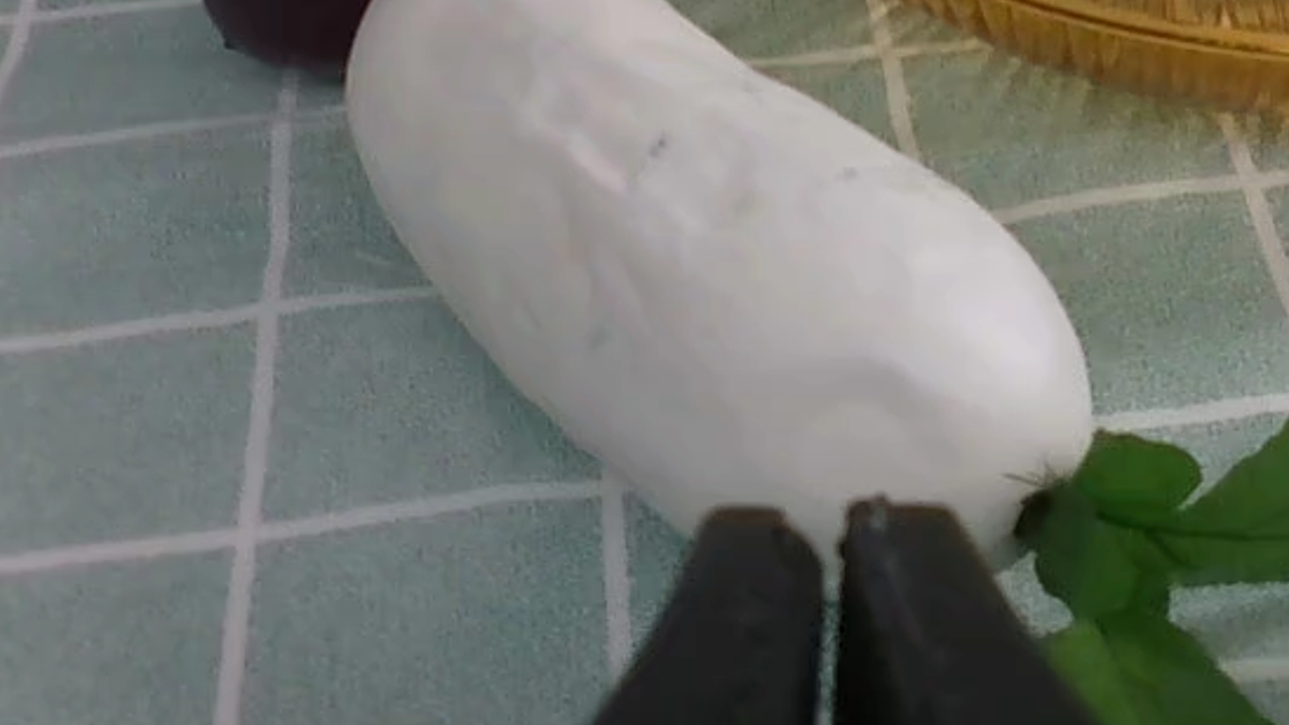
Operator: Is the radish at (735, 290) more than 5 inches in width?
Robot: No.
